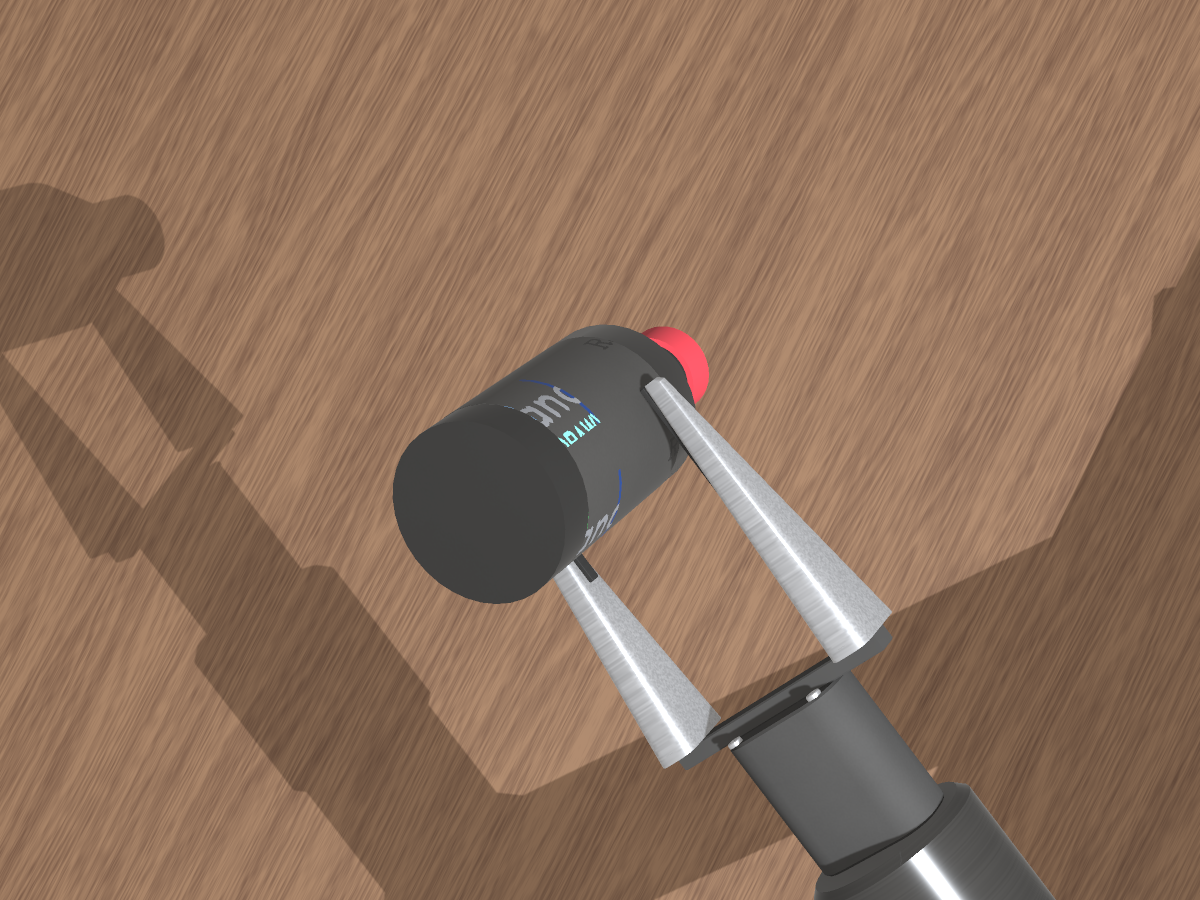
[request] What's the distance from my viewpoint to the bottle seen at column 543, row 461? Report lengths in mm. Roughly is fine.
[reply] 627 mm
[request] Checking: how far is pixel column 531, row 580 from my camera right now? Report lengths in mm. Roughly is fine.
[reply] 640 mm
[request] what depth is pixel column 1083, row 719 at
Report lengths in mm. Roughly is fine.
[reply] 1616 mm
